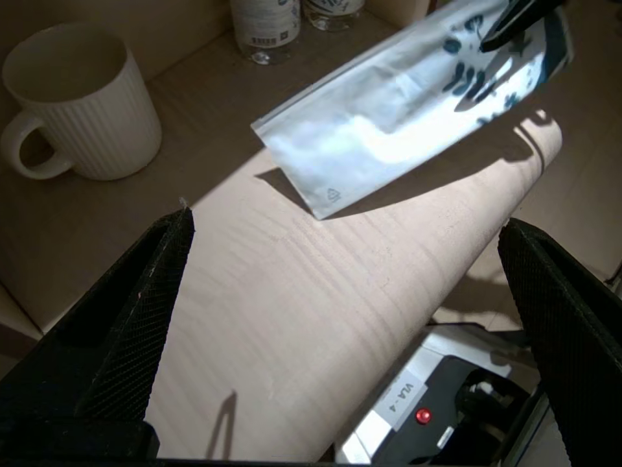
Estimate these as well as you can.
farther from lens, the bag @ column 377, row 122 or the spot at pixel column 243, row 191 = spot at pixel column 243, row 191
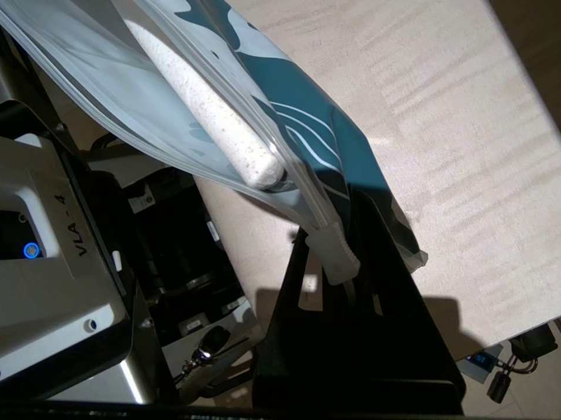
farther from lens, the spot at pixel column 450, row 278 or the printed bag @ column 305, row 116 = spot at pixel column 450, row 278
